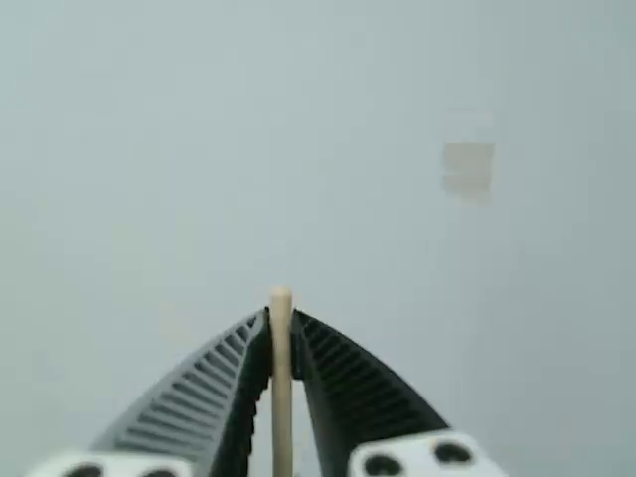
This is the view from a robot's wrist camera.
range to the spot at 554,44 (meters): 0.404
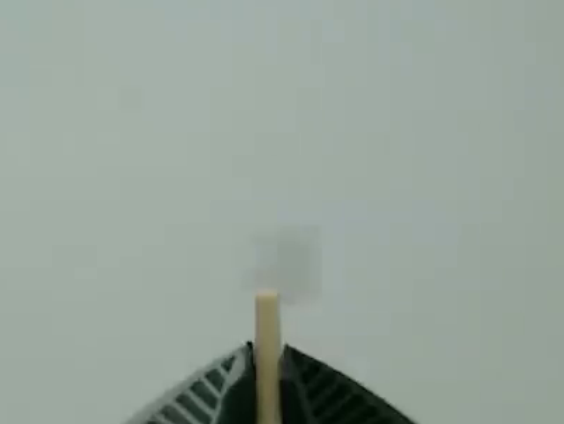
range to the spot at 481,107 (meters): 0.473
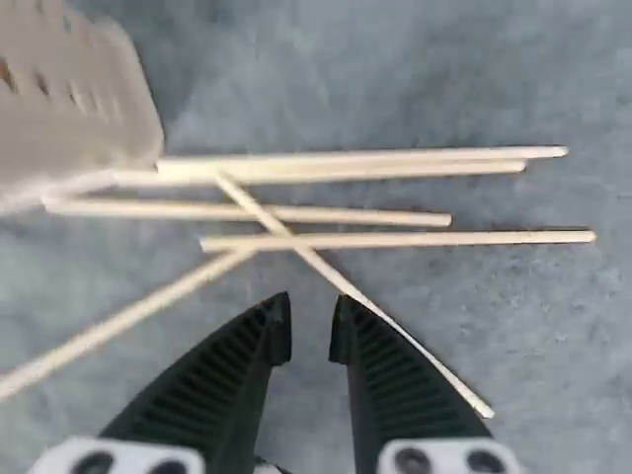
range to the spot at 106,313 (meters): 0.219
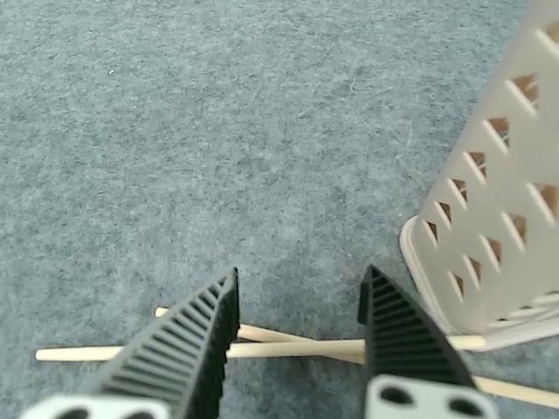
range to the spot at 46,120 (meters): 0.214
